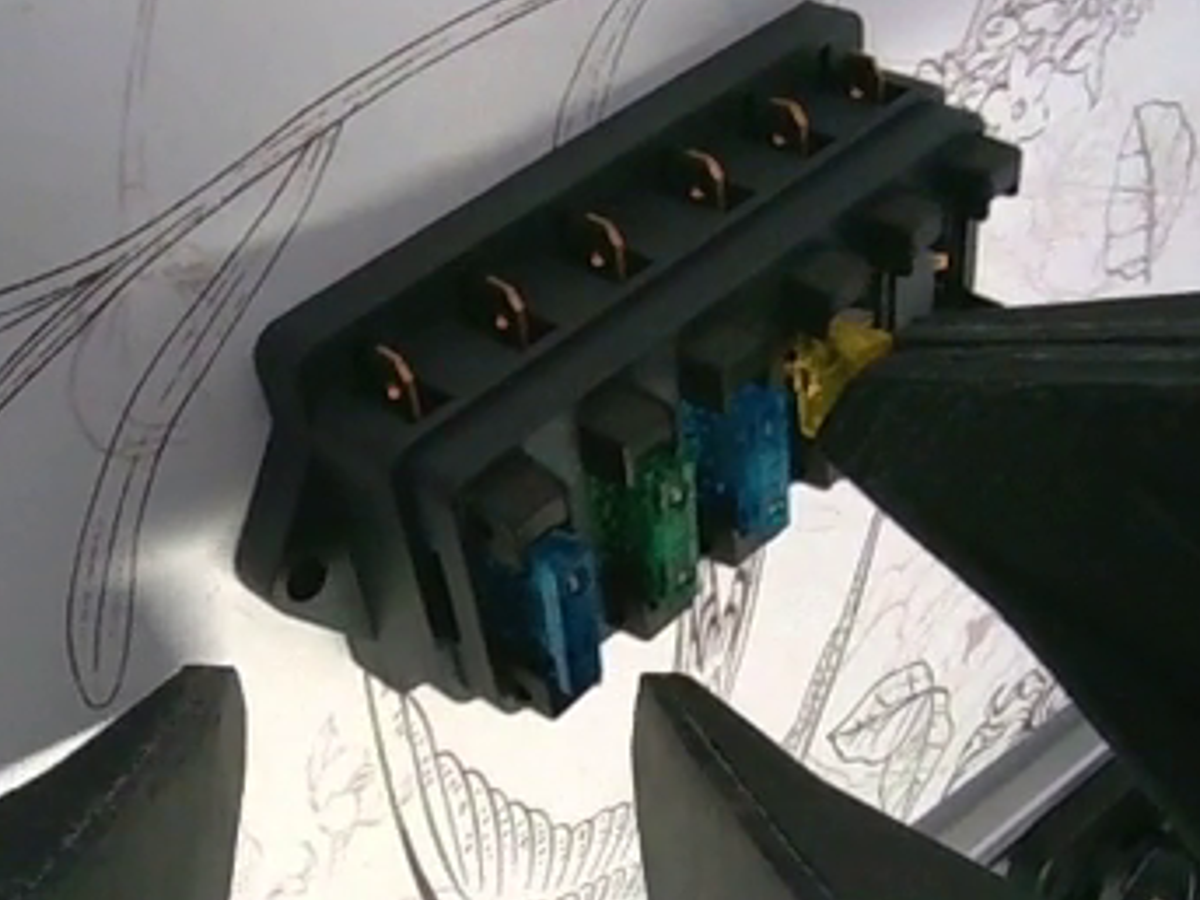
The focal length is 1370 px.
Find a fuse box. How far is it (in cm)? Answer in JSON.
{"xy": [558, 404], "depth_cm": 13.8}
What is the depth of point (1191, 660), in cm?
13.3
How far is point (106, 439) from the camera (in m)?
0.14
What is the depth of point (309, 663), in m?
0.17
